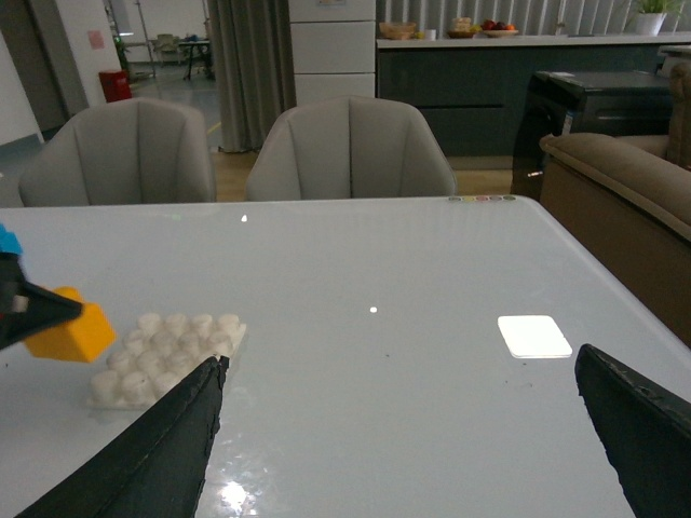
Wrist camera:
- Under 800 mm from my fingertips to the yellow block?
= yes
